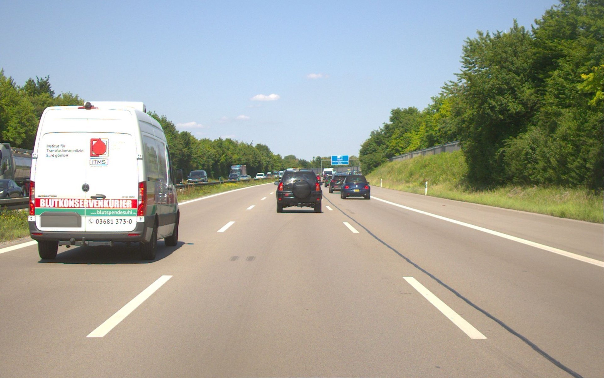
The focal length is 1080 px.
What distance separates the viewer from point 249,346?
31.6 feet

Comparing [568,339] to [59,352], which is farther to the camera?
[568,339]

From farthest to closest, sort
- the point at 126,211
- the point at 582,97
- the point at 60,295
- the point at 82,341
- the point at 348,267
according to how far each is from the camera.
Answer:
1. the point at 582,97
2. the point at 348,267
3. the point at 126,211
4. the point at 60,295
5. the point at 82,341

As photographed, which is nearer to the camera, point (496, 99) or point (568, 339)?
point (568, 339)

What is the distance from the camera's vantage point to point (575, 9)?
60611mm

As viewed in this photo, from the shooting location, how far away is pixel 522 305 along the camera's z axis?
41.7ft

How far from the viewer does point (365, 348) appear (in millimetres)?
9343

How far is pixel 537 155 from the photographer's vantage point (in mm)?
60245

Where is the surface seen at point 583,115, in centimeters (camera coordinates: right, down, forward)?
(1353, -332, 5148)

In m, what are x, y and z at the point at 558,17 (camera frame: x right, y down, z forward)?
(14.78, -9.51, 61.57)

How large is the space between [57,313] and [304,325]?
2.77 m

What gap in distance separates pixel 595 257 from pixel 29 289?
35.4 feet

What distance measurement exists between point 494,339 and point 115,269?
317 inches

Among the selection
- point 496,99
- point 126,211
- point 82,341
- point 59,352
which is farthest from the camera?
point 496,99

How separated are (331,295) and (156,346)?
424cm

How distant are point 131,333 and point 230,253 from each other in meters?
10.1

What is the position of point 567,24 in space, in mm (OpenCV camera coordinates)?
(14954, -8936, 60326)

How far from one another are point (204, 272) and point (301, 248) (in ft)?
17.7

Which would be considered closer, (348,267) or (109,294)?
(109,294)

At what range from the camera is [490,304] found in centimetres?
1273

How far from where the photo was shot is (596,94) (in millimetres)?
54913

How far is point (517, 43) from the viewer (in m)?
66.4

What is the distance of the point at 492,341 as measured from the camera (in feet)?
32.5
